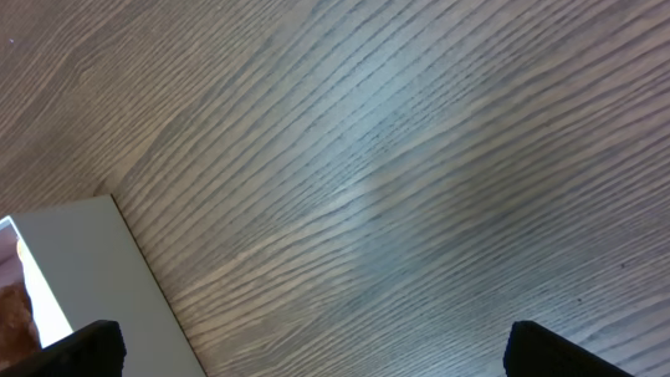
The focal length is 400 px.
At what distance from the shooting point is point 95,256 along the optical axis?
0.955ft

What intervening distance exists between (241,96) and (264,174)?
0.061 metres

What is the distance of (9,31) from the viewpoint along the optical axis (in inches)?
13.23

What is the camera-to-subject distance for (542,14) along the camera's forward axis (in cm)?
25.3

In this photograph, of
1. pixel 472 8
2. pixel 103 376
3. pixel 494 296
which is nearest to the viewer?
pixel 103 376

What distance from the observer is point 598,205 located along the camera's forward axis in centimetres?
26.1

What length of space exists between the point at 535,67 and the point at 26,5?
40.3 cm

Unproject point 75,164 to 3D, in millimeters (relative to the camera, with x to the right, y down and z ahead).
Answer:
(-229, -21, 340)

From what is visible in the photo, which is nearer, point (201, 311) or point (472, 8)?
point (472, 8)

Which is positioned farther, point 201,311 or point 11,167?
point 11,167

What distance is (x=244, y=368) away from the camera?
33.1 centimetres

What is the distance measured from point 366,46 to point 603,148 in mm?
161

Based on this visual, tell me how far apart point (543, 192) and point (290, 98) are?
0.594 feet

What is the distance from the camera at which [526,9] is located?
25.5cm

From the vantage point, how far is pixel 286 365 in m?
0.322

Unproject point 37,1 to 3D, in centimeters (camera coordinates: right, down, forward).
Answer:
(-25.2, -15.9, 32.6)

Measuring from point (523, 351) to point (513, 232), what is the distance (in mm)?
200

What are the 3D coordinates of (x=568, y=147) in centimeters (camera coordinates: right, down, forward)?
(14.5, -2.5, 26.0)

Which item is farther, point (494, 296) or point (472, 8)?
point (494, 296)

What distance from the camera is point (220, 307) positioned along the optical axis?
32.8 cm

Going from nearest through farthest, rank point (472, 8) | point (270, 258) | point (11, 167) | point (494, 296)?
1. point (472, 8)
2. point (494, 296)
3. point (270, 258)
4. point (11, 167)

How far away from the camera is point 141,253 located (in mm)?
336

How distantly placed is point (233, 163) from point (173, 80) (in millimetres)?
81
